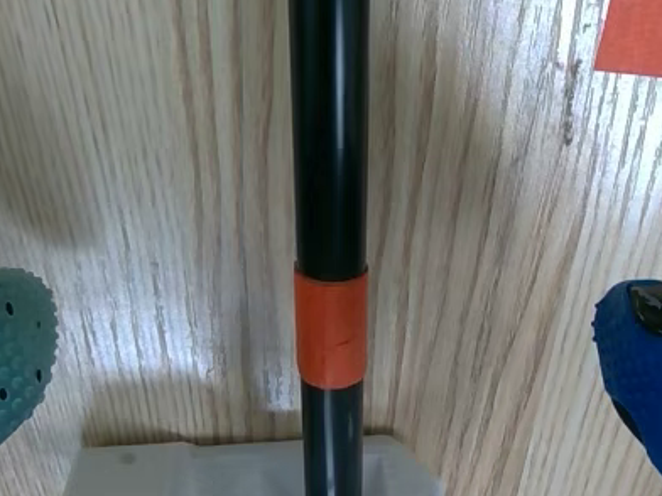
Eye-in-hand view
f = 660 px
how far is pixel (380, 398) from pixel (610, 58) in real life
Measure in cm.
That's roughly 9.2 cm.

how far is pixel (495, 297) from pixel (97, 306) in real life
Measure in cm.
That's roughly 8.6 cm.

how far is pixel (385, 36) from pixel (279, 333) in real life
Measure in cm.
That's roughly 6.7 cm.

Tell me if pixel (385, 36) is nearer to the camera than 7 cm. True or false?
false

